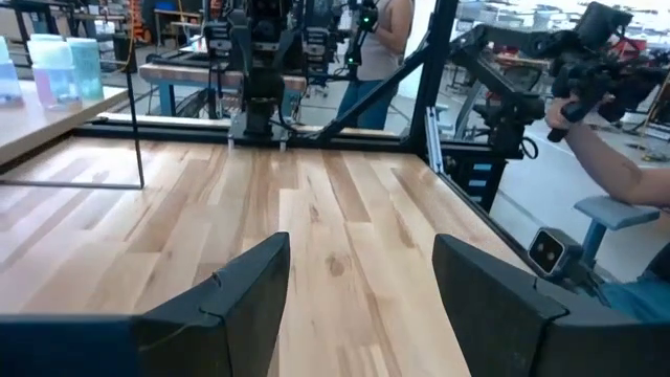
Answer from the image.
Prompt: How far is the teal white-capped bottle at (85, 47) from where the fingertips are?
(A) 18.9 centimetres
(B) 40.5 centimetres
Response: B

